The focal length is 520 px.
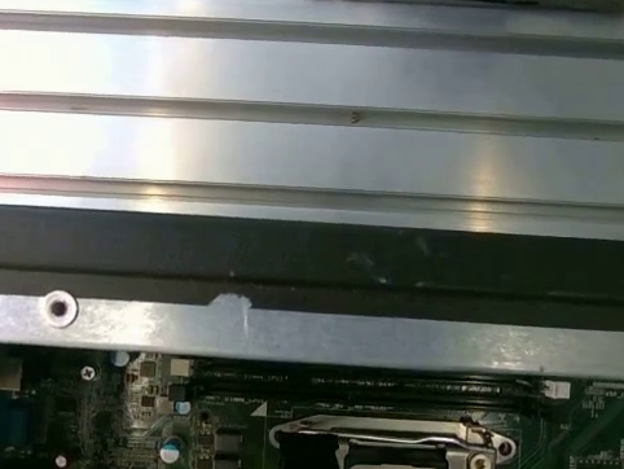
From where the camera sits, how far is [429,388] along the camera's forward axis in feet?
0.706

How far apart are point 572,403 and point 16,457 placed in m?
0.233

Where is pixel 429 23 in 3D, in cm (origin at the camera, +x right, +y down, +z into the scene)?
(3.8, -6.9, 17.5)

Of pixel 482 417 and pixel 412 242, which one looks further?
pixel 482 417

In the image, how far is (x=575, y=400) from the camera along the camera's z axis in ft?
0.723

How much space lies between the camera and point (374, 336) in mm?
68

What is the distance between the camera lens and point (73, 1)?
0.171 metres

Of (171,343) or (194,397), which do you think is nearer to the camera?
(171,343)

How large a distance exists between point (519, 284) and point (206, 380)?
165 mm

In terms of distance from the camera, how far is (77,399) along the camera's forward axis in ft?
0.676

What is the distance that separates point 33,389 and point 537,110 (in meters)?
0.220

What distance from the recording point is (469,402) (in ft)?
0.708

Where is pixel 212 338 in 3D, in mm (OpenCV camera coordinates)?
(-13, 14, 67)

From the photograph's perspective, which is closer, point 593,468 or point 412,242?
point 412,242

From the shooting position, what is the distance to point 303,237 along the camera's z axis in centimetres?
6.7

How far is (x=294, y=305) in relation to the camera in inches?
2.67

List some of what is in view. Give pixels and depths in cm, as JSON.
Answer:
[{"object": "case wall", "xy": [250, 328], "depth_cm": 6.7}]

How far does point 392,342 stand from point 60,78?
154mm
